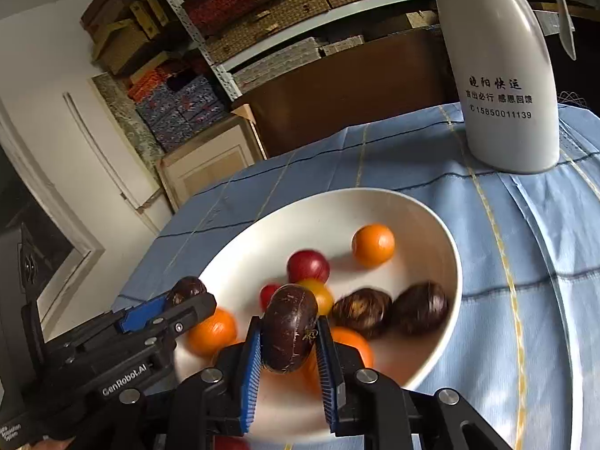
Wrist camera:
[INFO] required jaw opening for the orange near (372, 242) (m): 0.04
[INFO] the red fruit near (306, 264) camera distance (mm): 226
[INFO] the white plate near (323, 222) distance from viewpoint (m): 0.30
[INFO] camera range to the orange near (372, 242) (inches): 8
